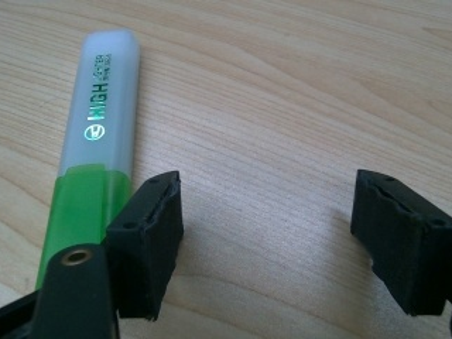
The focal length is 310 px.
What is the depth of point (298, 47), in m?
0.158
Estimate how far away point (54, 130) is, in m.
0.131
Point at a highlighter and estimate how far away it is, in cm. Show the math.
Location: (92, 184)
Opposite edges: (62, 155), (130, 168)
Size in pixels = √((130 - 62)² + (168 - 155)²) = 69 px
Physical size ≈ 2.4 cm
Depth = focal length · physical size / size in pixels = 310 · 2.4 / 69 = 10.8 cm
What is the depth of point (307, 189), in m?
0.116
